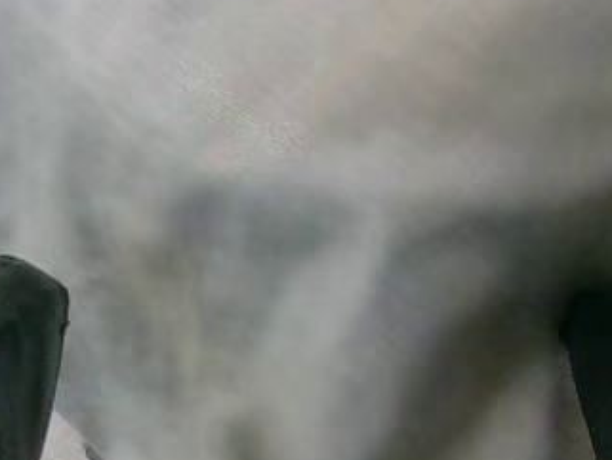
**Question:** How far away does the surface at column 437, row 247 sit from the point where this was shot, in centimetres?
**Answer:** 7.9 centimetres

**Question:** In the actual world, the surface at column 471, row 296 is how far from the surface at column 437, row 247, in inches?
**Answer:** 0.3 inches

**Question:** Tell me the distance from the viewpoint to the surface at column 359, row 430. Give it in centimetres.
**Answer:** 9.5 centimetres

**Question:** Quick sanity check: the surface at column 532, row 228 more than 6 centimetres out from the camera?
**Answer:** Yes

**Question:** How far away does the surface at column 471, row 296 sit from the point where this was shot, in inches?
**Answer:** 3.3 inches

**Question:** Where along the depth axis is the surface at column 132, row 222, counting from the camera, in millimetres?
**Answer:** 109 millimetres

